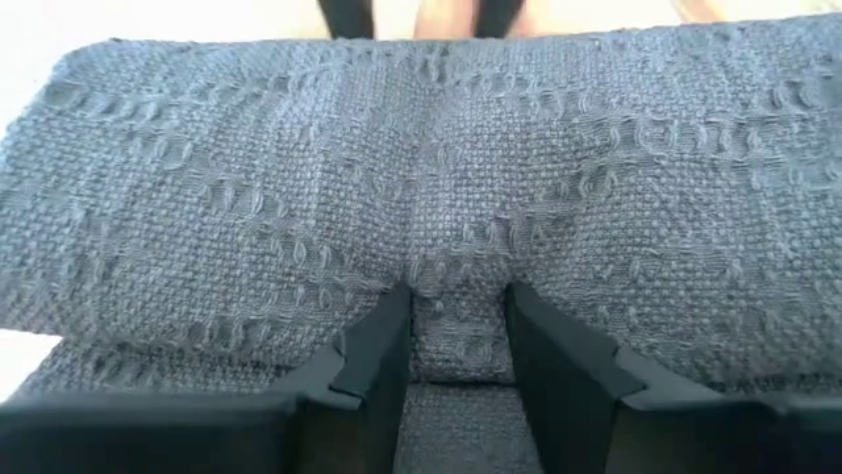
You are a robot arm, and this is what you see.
Does the end effector need a leftward or rightward shift to align with the cloth seen at 246,179? Return JSON.
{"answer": "left"}
Homework: in the wrist camera image, how far above or below the gripper axis is the cloth seen at 246,179 in metres? Roughly is fine. Return JSON. Use signs: + is down.
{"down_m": -0.03}
Estimate how much forward motion is left before the fingertips draw even with the cloth seen at 246,179. Give it in metres. Roughly is fine. Return JSON.
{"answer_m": 0.01}
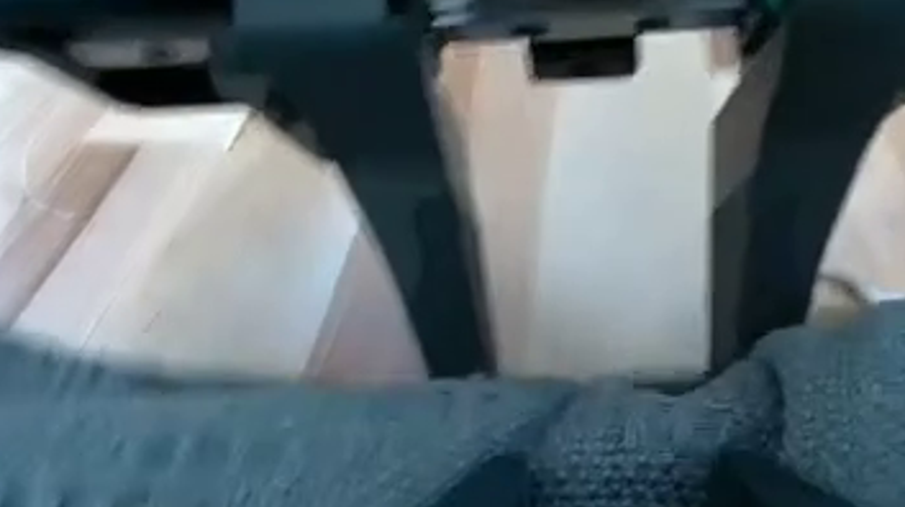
Does the end effector need a leftward or rightward shift to align with the cloth seen at 14,495? Return JSON.
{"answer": "left"}
